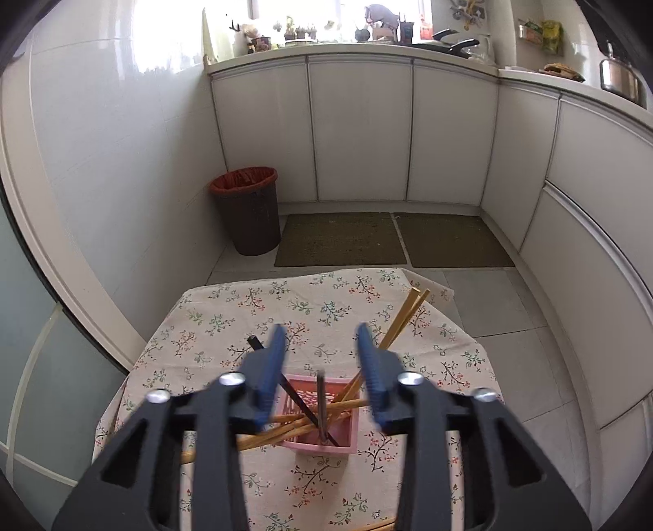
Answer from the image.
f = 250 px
1. How far back from the lens is the spot at pixel (441, 215)?
1. 24.4 inches 2. 13.4 inches 3. 44.5 inches 4. 81.1 inches
3.
2. what depth is the spot at pixel (434, 221) at
1. 92.1 inches 2. 63.1 inches 3. 43.2 inches
3.
3. Which of these is closer to the viewer: the spot at pixel (320, 171) or the spot at pixel (187, 92)?
1. the spot at pixel (187, 92) 2. the spot at pixel (320, 171)
1.
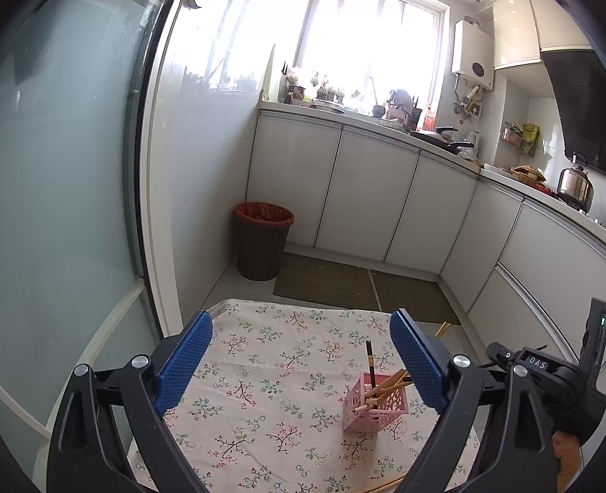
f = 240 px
4. How far back from the lens is the spot at pixel (285, 211)?
1. 64.7 inches 2. 42.8 inches
2.
5. what depth is the spot at pixel (412, 94) at
1. 92.1 inches 2. 157.0 inches 3. 54.0 inches 4. 267.6 inches
3.
6. Which of these is closer to the viewer: the spot at pixel (375, 135) or the spot at pixel (234, 147)?
1. the spot at pixel (234, 147) 2. the spot at pixel (375, 135)
1.
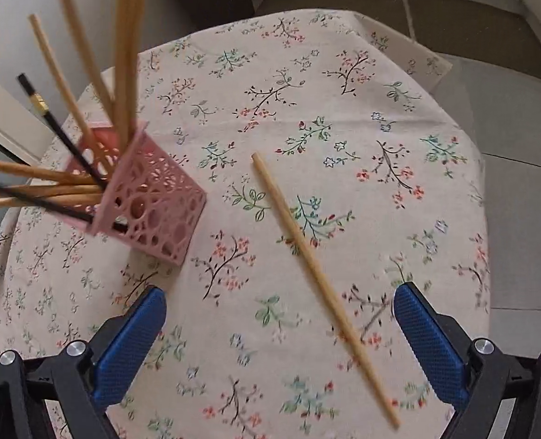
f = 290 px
7. How far back from the lens is the spot at pixel (452, 234)?
1. 3.3 inches 2. 6.7 inches 3. 1.6 inches 4. 0.8 inches
2.
8. what depth is the spot at pixel (251, 60) at
1. 10.7 inches 2. 5.6 inches 3. 20.4 inches 4. 3.0 inches
1.
9. Which of these is closer to the viewer: the spot at pixel (345, 225) or the spot at pixel (124, 381)?
1. the spot at pixel (124, 381) 2. the spot at pixel (345, 225)
1.
